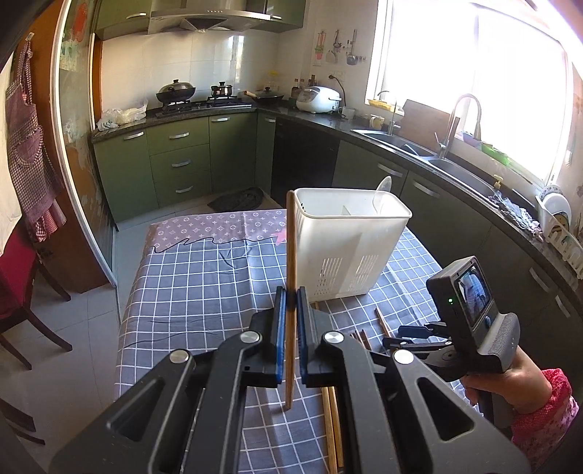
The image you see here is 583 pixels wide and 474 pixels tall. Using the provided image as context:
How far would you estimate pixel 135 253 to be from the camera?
4.245 ft

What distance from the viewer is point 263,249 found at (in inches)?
16.06

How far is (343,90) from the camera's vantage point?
146.1cm

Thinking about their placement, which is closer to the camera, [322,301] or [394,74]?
[322,301]

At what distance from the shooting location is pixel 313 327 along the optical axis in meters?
0.09

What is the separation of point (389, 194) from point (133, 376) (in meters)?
0.42

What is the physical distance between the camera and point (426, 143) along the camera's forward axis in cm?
105.2

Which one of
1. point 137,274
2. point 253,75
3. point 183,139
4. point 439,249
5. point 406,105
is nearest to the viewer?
point 137,274

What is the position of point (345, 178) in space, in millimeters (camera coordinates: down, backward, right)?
(-314, -1103, 286)

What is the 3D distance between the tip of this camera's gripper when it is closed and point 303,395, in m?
0.17

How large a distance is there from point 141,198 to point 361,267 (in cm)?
169.7

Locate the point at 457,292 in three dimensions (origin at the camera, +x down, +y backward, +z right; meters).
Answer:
(0.047, -0.153, 0.148)

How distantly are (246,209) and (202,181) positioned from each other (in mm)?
432

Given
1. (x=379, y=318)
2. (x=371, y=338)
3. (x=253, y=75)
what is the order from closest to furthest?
(x=371, y=338) → (x=379, y=318) → (x=253, y=75)

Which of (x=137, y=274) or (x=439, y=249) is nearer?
(x=137, y=274)

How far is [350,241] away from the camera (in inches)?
9.91

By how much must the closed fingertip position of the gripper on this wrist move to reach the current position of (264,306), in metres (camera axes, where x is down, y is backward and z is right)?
(0.063, -0.184, -0.036)

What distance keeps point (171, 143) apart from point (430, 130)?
1696mm

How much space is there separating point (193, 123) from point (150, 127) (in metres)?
0.32

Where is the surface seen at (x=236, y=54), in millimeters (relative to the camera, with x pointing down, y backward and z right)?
(-1749, -1551, -507)

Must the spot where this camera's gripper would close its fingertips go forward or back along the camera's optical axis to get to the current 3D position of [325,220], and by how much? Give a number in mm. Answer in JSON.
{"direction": "forward", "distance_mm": 93}

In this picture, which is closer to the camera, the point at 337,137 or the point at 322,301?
the point at 322,301

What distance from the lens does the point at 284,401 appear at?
210mm

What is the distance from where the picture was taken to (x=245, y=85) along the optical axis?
1.80 m

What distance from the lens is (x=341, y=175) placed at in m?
1.11

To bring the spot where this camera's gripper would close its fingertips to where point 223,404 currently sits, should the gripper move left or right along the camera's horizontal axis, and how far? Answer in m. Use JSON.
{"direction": "left", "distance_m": 0.018}
